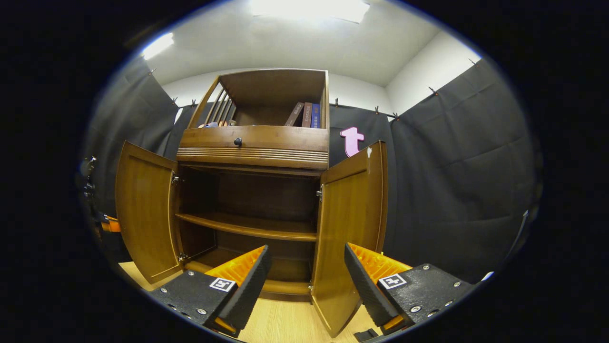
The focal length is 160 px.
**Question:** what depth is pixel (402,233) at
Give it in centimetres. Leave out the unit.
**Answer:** 82.6

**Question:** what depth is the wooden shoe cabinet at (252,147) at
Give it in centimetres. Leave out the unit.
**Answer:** 46.1

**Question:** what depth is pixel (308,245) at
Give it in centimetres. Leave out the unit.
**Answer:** 73.7

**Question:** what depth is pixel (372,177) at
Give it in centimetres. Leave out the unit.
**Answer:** 19.0

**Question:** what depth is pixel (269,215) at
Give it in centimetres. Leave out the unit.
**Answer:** 73.7

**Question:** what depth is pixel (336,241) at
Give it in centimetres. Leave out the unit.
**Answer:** 28.7

